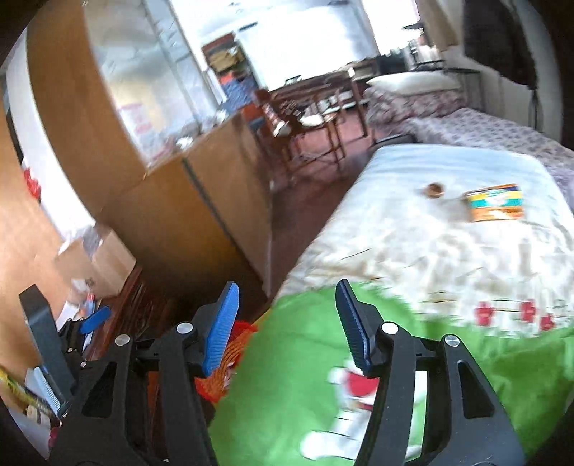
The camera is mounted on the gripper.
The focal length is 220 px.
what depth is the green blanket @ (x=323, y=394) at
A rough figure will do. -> 14 centimeters
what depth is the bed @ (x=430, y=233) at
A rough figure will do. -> 27 centimeters
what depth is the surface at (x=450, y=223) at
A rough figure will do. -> 26 centimeters
